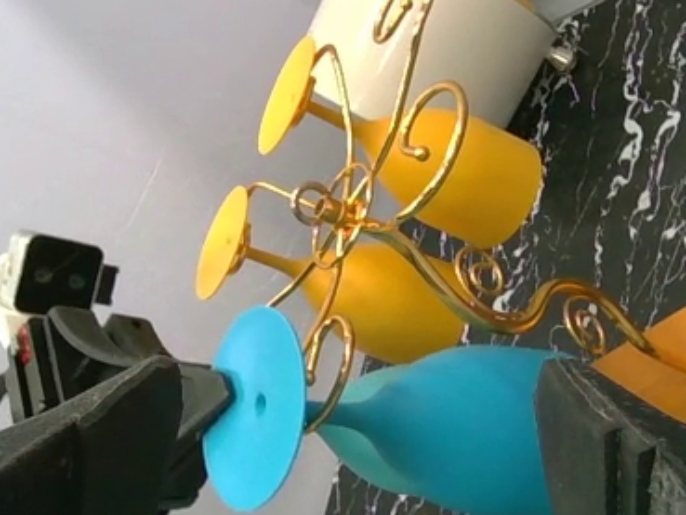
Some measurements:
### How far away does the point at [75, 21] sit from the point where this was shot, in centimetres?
About 85.8 centimetres

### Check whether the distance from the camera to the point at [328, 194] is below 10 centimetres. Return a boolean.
False

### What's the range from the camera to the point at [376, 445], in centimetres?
About 29.2 centimetres

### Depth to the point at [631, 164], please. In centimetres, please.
About 65.4 centimetres

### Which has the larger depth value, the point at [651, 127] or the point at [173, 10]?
The point at [173, 10]

